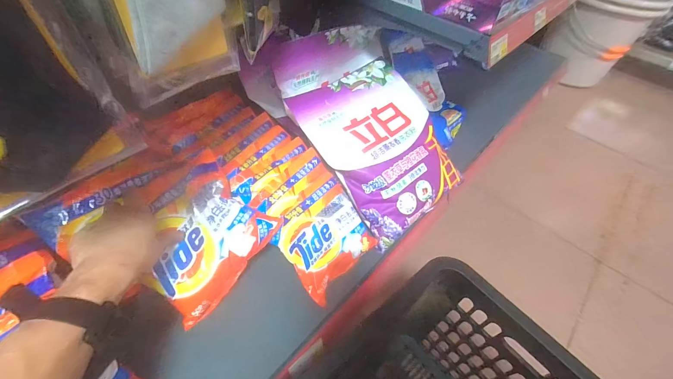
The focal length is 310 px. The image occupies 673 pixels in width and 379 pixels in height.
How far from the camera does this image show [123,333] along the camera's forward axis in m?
0.394

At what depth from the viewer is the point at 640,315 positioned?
69.6 centimetres

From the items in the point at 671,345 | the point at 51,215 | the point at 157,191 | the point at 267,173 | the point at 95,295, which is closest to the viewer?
the point at 95,295

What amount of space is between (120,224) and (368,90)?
1.479ft

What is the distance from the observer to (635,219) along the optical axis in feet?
2.702

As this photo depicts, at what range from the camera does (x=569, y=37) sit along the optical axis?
1.159m

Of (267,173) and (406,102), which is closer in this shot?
(267,173)

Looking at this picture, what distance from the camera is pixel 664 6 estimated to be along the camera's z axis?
1.027 metres

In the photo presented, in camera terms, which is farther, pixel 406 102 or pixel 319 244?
pixel 406 102

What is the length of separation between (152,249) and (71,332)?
0.359ft

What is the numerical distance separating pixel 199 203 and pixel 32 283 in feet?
0.620

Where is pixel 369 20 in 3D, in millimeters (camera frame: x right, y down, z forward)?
(60, -305, 564)

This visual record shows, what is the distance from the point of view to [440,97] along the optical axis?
0.770m

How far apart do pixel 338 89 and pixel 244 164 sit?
222mm

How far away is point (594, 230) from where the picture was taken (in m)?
0.916

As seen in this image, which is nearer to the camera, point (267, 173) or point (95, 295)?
point (95, 295)

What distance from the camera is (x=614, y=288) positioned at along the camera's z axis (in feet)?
2.388

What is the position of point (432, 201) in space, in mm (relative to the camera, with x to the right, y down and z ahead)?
(171, 22, 559)

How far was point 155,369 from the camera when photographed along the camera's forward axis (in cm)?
40.3

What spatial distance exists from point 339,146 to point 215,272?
26.9cm

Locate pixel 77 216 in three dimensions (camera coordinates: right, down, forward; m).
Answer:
(-0.324, 0.034, 0.391)

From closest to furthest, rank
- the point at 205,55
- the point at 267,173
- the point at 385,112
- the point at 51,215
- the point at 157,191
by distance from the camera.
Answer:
1. the point at 205,55
2. the point at 51,215
3. the point at 157,191
4. the point at 267,173
5. the point at 385,112

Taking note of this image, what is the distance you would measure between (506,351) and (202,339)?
1.349 feet
